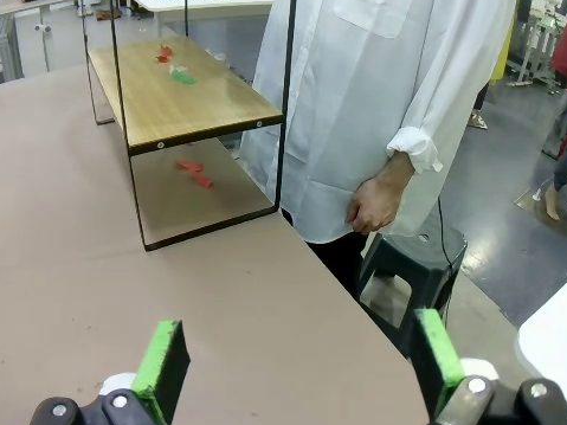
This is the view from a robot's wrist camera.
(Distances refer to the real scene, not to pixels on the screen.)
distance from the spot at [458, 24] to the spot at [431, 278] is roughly 0.8 m
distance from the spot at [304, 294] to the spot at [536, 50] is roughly 4.7 m
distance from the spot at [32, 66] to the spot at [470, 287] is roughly 3.6 m
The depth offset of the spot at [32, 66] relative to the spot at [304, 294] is 2.6 m.
